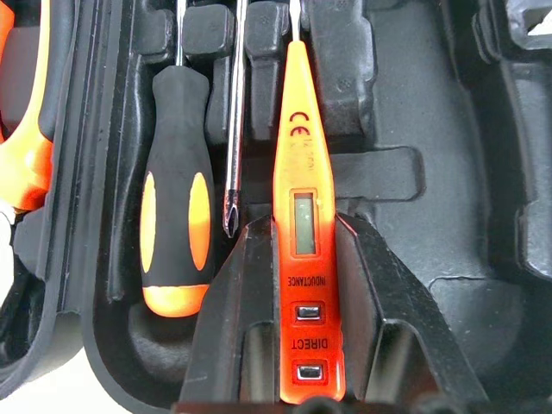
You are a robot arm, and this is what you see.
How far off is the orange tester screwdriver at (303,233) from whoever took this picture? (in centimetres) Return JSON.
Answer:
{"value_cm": 9.0}
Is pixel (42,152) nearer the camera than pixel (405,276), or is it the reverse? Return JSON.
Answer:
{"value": "pixel (405,276)"}
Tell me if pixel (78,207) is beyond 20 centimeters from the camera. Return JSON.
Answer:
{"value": false}
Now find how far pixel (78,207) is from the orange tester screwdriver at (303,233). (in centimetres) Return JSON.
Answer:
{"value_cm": 7.0}
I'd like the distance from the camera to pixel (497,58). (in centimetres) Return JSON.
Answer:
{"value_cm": 9.8}
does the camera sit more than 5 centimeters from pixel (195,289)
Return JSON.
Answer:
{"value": true}
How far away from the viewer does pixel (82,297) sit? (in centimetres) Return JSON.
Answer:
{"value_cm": 9.9}
